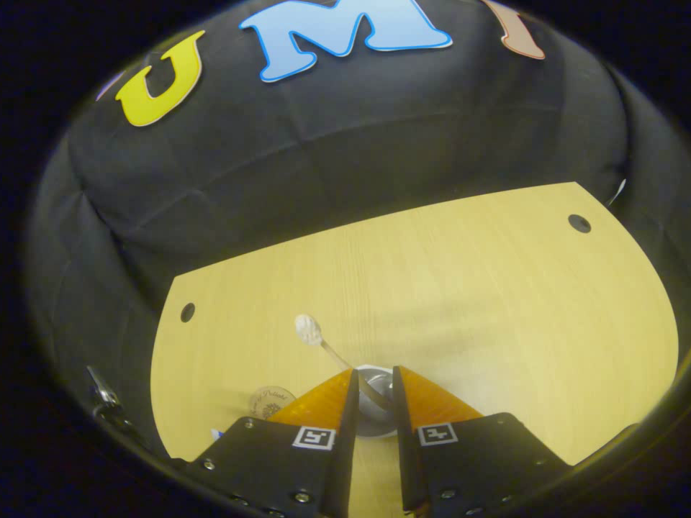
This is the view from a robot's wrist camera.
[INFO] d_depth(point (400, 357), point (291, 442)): 19.3 cm
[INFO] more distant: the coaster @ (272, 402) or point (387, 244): Point (387, 244)
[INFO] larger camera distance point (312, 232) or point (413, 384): Point (312, 232)
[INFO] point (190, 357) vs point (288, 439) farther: Point (190, 357)
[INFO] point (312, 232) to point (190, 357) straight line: 43.2 cm
